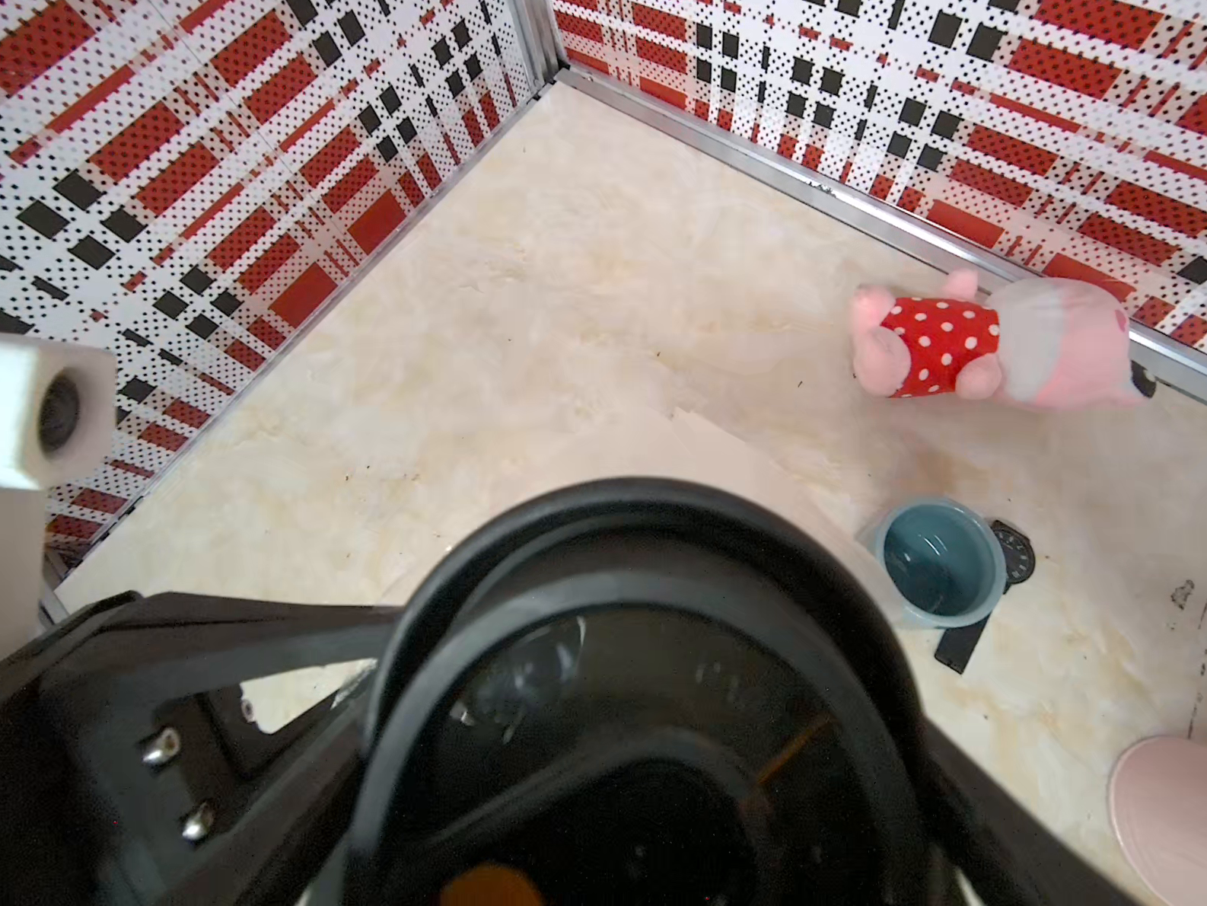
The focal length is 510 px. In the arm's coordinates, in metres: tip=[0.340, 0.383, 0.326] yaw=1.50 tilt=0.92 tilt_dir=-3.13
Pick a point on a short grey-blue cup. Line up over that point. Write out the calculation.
Short grey-blue cup: at (937, 563)
Going straight down, the gripper lands at: (673, 714)
Gap right in the image: about 0.194 m
Gap up in the image: about 0.096 m
Image right, in the arm's axes = (cos(yaw), sin(yaw)) = (cos(1.50), sin(1.50)) = (0.071, 0.997)
Image up, in the arm's axes = (-sin(yaw), cos(yaw)) = (-0.997, 0.071)
Move = gap right * image right + gap up * image up = 0.194 * (0.071, 0.997) + 0.096 * (-0.997, 0.071) = (-0.082, 0.200) m
Target = tip + move = (0.340, 0.383) + (-0.082, 0.200) = (0.258, 0.583) m
Length of the move = sqrt((-0.082)^2 + 0.200^2) = 0.216 m
Lined up to begin with (within 0.02 m)? 0.216 >= 0.02, so no
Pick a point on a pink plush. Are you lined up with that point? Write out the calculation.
Pink plush: at (982, 349)
Going straight down, the gripper lands at: (673, 714)
Gap right in the image: about 0.233 m
Gap up in the image: about 0.227 m
Image right, in the arm's axes = (cos(yaw), sin(yaw)) = (cos(1.50), sin(1.50)) = (0.071, 0.997)
Image up, in the arm's axes = (-sin(yaw), cos(yaw)) = (-0.997, 0.071)
Move = gap right * image right + gap up * image up = 0.233 * (0.071, 0.997) + 0.227 * (-0.997, 0.071) = (-0.210, 0.248) m
Target = tip + move = (0.340, 0.383) + (-0.210, 0.248) = (0.130, 0.631) m
Length of the move = sqrt((-0.210)^2 + 0.248^2) = 0.325 m
Lined up (within 0.02 m)? 0.325 >= 0.02, so no
